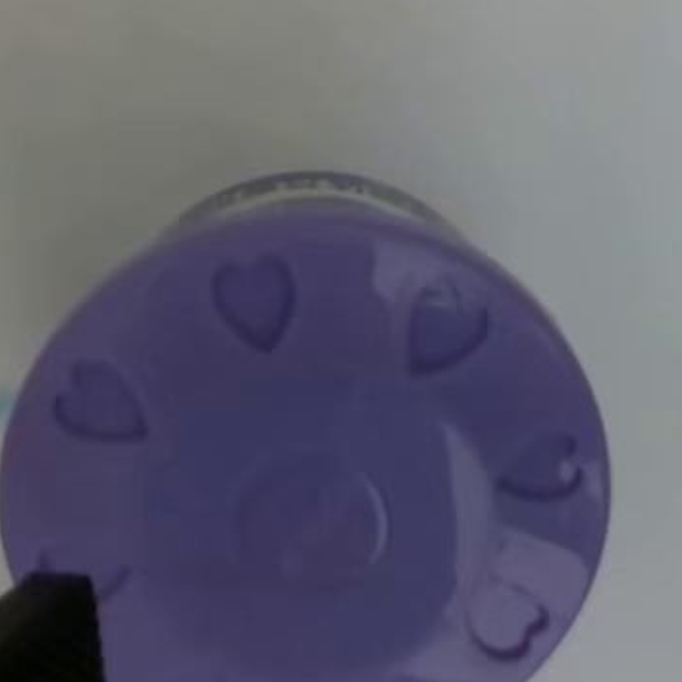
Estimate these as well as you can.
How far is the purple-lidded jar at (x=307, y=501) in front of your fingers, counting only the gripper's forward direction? 13 mm
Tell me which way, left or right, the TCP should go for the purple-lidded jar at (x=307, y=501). left
